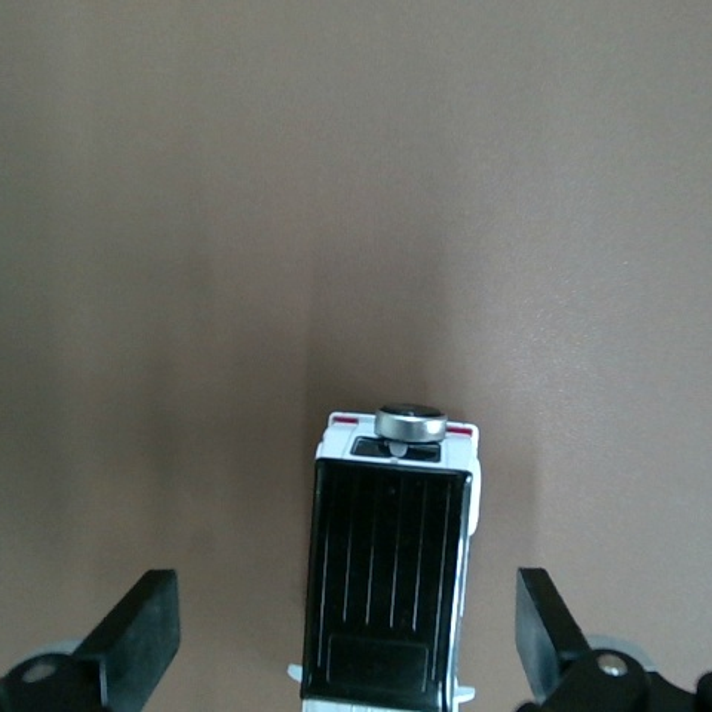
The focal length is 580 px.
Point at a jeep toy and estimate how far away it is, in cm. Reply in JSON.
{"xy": [389, 580], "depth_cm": 14.8}
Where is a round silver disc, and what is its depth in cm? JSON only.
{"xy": [411, 424], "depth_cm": 15.9}
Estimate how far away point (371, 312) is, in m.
0.195
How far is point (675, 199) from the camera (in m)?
0.185
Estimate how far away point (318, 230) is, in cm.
19.4
